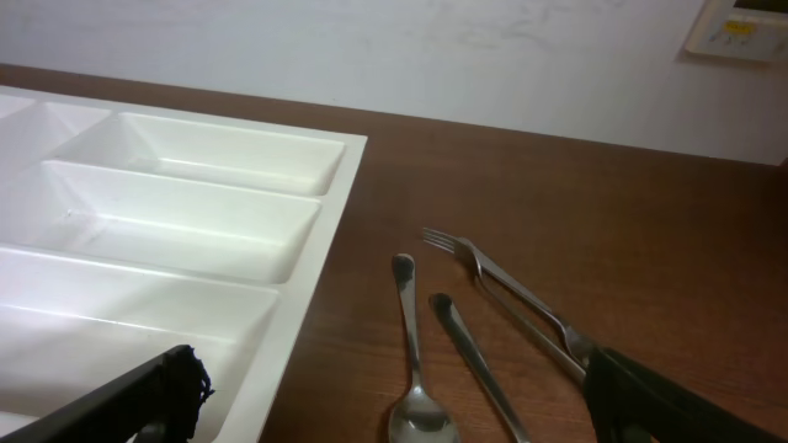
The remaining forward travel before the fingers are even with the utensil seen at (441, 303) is 19 centimeters.
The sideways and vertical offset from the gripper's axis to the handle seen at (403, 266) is 1 centimeter to the right and 11 centimeters down.
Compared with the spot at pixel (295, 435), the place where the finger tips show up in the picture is higher.
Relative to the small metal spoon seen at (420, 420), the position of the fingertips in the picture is higher.
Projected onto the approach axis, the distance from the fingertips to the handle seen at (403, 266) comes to 23 centimeters.
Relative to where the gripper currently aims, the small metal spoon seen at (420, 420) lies 2 centimeters to the right and 14 centimeters down.
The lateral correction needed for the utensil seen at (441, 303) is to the right.
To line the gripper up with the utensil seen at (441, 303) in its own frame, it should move 4 centimeters to the right and 12 centimeters down.
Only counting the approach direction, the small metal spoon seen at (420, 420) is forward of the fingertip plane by 10 centimeters.
